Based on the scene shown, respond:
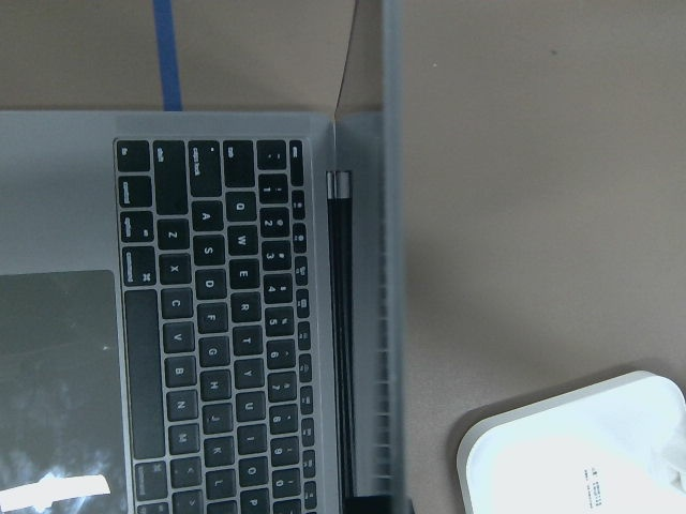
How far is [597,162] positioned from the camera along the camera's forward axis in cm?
33.9

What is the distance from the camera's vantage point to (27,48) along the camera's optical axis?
10.40 inches

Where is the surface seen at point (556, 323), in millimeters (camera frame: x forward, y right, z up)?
(336, 145, -44)

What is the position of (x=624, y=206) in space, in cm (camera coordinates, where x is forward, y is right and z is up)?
(34.5, 19.5, 3.7)

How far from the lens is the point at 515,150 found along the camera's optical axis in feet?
1.069

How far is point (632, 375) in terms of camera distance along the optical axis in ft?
1.138

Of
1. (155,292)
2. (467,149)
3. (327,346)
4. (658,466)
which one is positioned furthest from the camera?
(658,466)

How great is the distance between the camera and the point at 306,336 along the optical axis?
29.3 cm

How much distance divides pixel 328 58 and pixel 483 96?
0.103 m

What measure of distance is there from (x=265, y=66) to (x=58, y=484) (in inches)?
10.20

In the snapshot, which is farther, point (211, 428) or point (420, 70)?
point (420, 70)

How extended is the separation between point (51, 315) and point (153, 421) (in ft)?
0.259

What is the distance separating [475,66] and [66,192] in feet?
0.830

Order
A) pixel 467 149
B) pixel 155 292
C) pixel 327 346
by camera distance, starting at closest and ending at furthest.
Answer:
pixel 155 292, pixel 327 346, pixel 467 149

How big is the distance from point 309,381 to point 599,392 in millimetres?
199

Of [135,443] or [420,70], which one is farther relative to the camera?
[420,70]

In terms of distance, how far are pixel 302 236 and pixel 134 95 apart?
4.78 inches

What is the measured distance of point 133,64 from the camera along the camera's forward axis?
0.904 feet

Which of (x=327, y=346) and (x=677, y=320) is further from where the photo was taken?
(x=677, y=320)

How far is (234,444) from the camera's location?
286mm

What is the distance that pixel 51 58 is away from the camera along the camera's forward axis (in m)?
0.267

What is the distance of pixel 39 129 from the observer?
26.1 centimetres

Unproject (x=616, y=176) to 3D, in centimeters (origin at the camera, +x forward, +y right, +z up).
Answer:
(34.3, 18.9, 5.7)
